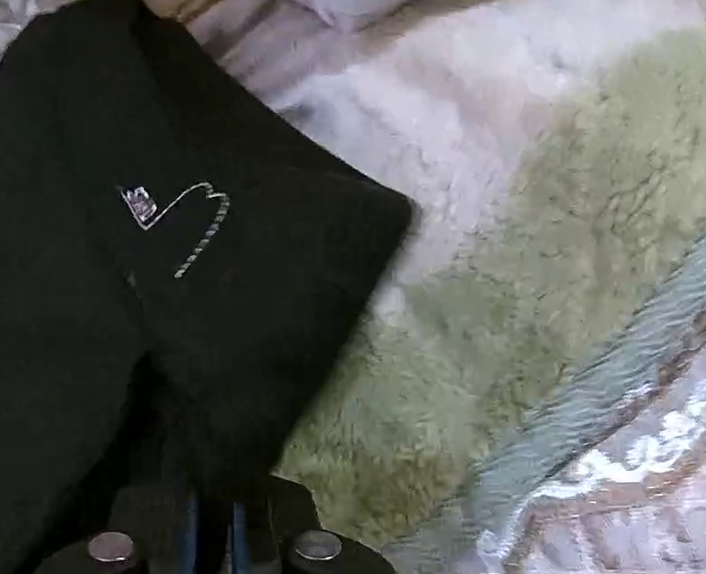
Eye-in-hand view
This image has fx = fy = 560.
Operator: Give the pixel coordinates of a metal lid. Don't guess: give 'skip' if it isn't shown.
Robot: skip
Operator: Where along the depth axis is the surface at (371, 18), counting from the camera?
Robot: about 20.2 centimetres
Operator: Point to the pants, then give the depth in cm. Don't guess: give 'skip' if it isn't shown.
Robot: (54, 268), 19.5 centimetres
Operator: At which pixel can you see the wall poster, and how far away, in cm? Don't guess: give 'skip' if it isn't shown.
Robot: skip
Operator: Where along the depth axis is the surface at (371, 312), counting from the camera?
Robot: about 15.3 centimetres
